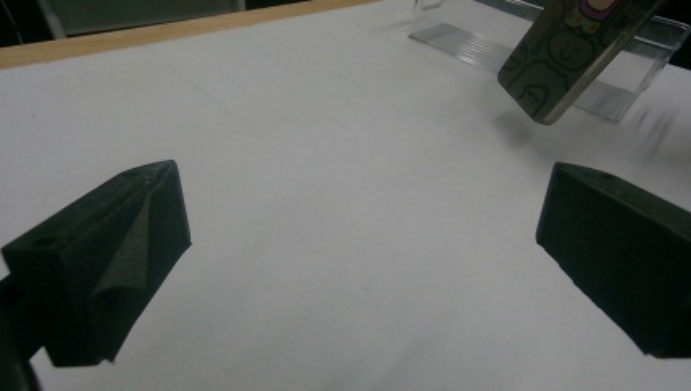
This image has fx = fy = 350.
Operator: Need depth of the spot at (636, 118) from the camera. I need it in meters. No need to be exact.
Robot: 0.35 meters
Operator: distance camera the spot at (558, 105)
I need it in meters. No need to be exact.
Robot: 0.26 meters
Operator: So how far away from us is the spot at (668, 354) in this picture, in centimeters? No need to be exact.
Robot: 6 centimeters
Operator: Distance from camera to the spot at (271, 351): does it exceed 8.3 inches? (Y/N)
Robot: N
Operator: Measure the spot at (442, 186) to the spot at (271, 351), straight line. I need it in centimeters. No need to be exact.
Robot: 15 centimeters
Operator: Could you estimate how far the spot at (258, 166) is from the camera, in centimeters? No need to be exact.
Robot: 23 centimeters
